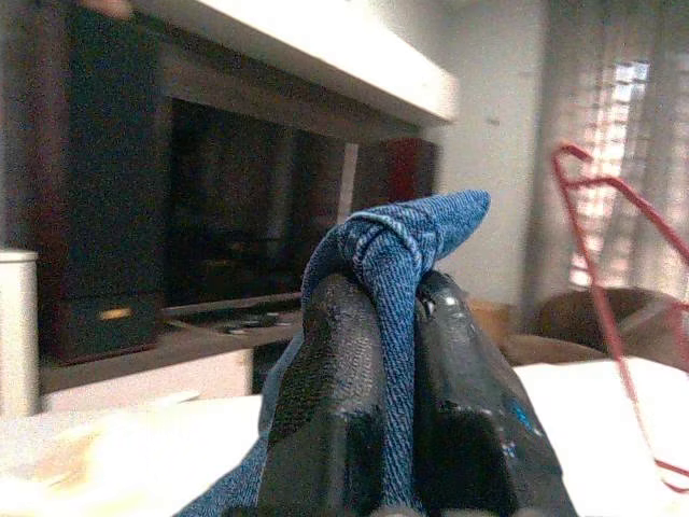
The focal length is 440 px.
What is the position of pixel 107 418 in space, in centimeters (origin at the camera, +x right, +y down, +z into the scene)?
(-23.4, 15.5, 41.4)

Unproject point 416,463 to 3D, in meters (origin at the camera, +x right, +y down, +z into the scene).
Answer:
(0.010, 0.030, 0.064)

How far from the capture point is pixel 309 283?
0.098 m

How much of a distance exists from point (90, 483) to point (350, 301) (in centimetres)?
38.8

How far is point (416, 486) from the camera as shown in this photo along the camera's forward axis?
0.064 metres

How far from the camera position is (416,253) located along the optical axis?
0.080m

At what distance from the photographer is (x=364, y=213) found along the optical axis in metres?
0.086

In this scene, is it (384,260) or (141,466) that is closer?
(384,260)

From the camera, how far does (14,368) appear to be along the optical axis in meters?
0.894

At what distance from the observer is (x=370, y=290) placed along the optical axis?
0.252 ft

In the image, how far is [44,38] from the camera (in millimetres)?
968

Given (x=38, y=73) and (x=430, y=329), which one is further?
(x=38, y=73)

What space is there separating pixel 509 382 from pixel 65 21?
3.922 feet

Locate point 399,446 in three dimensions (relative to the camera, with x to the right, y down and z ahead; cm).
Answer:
(0.7, 2.8, 6.5)

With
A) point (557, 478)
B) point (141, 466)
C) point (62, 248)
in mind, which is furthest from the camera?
point (62, 248)

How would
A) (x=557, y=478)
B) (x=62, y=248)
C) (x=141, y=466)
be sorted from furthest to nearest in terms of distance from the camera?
(x=62, y=248), (x=141, y=466), (x=557, y=478)

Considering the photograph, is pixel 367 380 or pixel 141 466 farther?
pixel 141 466

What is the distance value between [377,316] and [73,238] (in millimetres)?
1107

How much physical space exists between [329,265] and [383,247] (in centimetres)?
1.5

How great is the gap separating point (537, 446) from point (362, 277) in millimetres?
38

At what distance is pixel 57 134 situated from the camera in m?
0.945

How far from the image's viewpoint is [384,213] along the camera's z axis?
0.276ft
